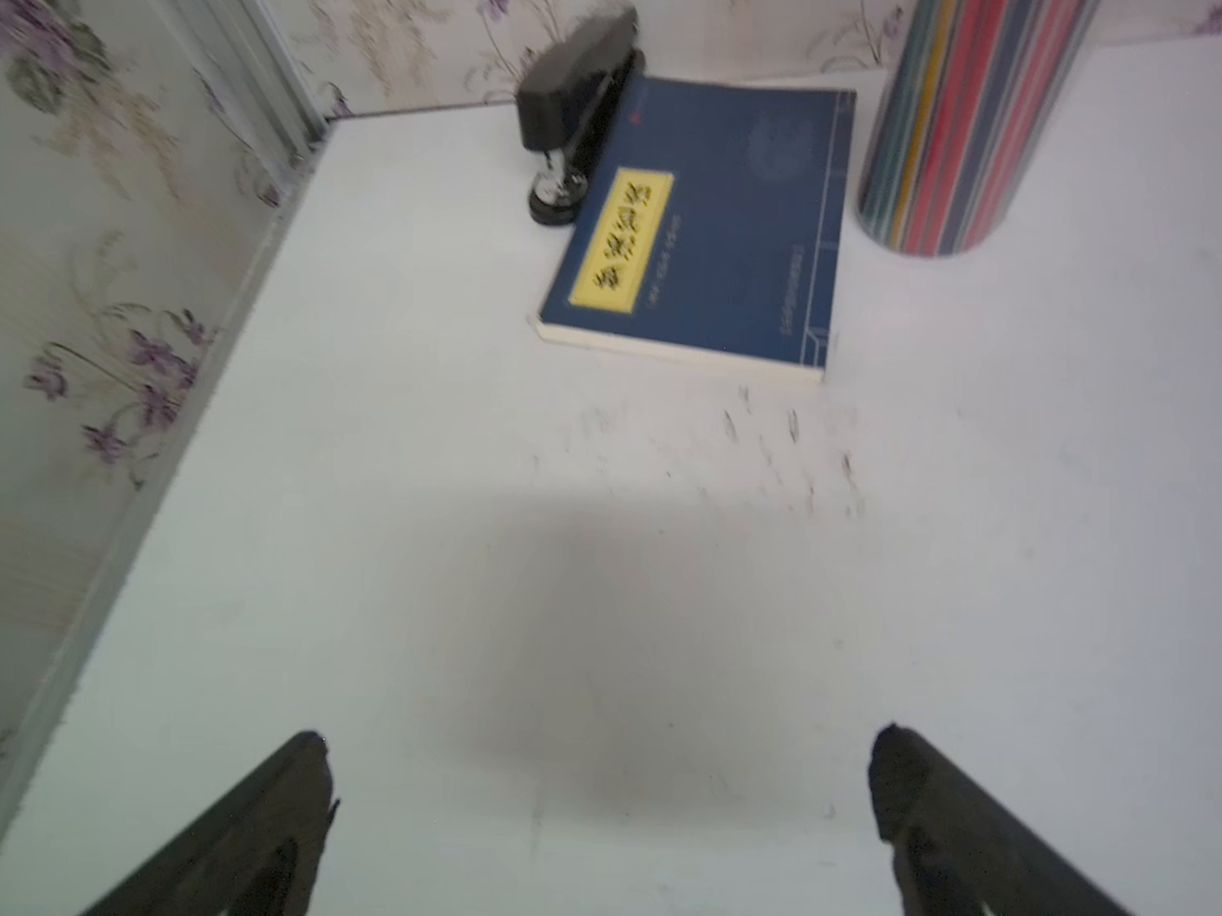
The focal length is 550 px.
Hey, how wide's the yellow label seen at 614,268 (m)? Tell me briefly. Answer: In reality, the yellow label seen at 614,268 is 0.03 metres wide.
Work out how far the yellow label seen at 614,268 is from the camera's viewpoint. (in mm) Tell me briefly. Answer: The yellow label seen at 614,268 sits 263 millimetres from the camera.
